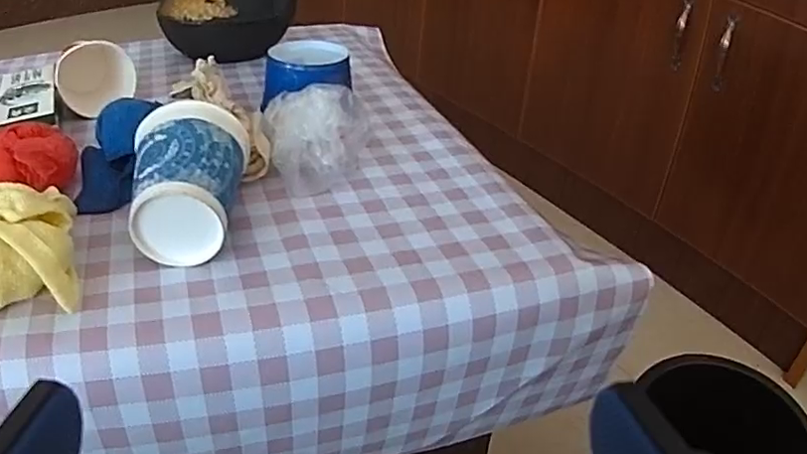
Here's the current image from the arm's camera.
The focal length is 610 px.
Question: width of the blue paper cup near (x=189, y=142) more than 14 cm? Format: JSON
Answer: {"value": false}

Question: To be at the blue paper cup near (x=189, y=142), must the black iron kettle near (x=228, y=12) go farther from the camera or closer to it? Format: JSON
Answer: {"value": "closer"}

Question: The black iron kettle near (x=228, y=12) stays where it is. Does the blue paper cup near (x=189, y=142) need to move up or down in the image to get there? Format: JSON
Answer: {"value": "up"}

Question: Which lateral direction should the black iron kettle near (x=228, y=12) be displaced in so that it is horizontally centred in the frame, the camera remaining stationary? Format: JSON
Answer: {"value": "right"}

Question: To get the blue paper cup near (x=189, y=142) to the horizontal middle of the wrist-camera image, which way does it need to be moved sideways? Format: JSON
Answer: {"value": "right"}

